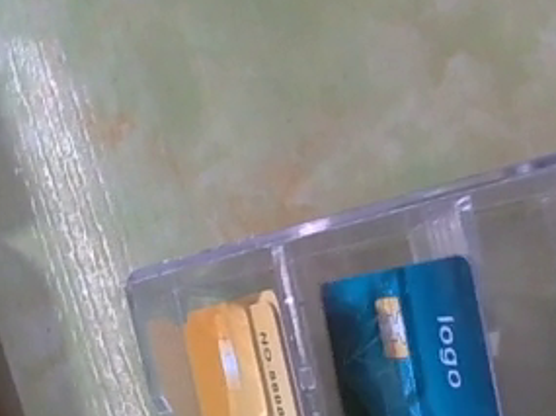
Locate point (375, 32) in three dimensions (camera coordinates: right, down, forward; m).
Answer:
(0.023, -0.041, 0.178)

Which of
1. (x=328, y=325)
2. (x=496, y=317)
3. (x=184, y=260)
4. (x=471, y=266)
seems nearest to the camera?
(x=471, y=266)

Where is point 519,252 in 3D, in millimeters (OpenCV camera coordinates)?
(54, 10, 163)

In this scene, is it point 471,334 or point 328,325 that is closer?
point 471,334

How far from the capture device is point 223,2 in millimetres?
192

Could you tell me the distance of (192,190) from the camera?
0.634 ft

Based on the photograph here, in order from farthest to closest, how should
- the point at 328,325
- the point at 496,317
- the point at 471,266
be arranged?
1. the point at 496,317
2. the point at 328,325
3. the point at 471,266

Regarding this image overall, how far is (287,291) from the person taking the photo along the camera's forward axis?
0.437 ft

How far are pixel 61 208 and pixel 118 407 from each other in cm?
5.4

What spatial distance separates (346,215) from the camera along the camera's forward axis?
17.6 centimetres

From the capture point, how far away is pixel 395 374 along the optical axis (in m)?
0.129

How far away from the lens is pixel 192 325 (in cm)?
18.1

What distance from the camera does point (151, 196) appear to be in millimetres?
197

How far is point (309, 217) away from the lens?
0.183 metres

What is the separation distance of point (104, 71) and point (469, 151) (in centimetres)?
9.6

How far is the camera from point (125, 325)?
199 mm

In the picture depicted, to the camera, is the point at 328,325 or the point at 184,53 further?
the point at 184,53

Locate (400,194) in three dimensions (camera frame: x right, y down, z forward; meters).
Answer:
(0.029, -0.003, 0.177)

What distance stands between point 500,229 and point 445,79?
0.119 feet

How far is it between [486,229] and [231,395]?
0.066 metres

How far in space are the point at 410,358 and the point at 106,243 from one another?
0.334 ft
